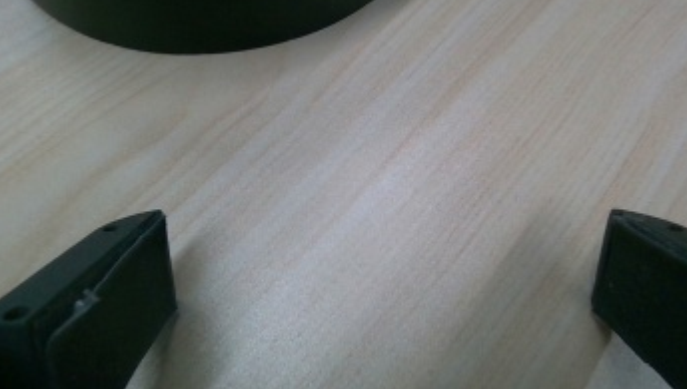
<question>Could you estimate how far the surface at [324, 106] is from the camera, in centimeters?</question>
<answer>12.0 cm</answer>
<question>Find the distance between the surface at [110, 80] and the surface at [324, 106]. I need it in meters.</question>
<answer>0.061 m</answer>
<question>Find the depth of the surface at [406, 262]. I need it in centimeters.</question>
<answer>10.2 cm</answer>
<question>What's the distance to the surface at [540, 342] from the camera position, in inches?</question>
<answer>3.7 in</answer>
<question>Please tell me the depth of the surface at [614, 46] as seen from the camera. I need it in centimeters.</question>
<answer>13.1 cm</answer>
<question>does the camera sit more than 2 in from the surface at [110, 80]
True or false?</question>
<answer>true</answer>
